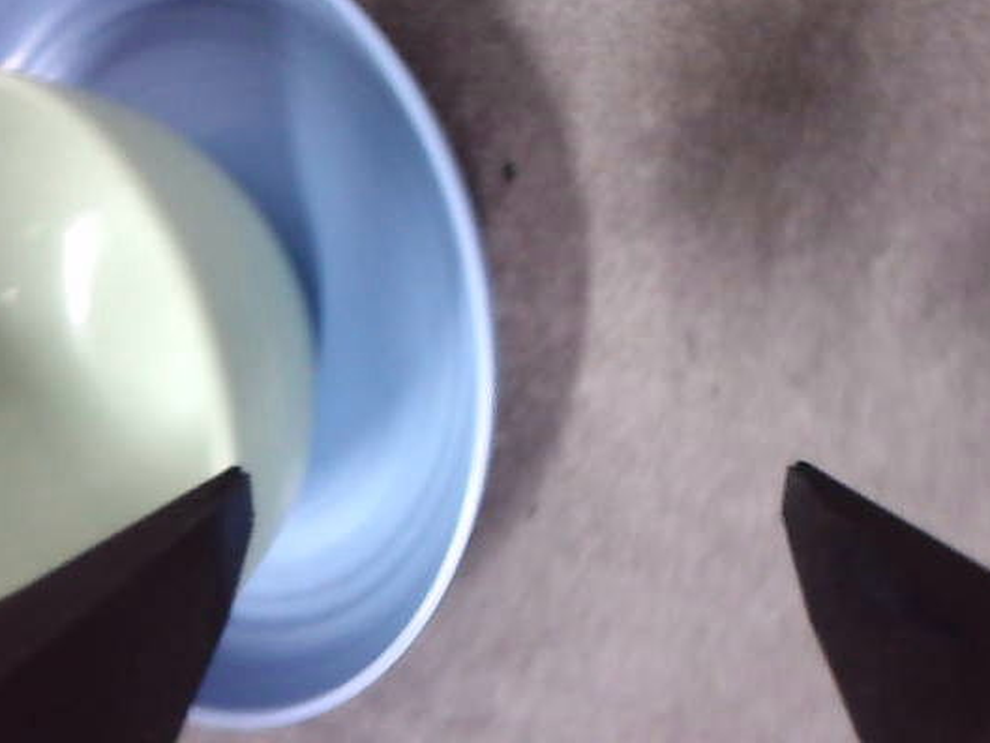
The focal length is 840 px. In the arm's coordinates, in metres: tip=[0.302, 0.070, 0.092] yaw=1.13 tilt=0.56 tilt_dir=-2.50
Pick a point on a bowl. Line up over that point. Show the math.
Bowl: at (70, 349)
Going straight down, the gripper lands at: (668, 397)
Gap right in the picture ≈ -0.166 m
Gap up in the picture ≈ -0.002 m
Picture right, in the arm's axes = (cos(yaw), sin(yaw)) = (cos(1.13), sin(1.13)) = (0.427, 0.904)
Picture up, in the arm's axes = (-sin(yaw), cos(yaw)) = (-0.904, 0.427)
Move = gap right * picture right + gap up * picture up = -0.166 * (0.427, 0.904) + (-0.002) * (-0.904, 0.427) = (-0.069, -0.151) m
Goal = tip + move = (0.302, 0.070) + (-0.069, -0.151) = (0.233, -0.081) m
Distance to move = sqrt((-0.069)^2 + (-0.151)^2) = 0.166 m
Lined up to begin with (within 0.02 m)? 0.166 >= 0.02, so no
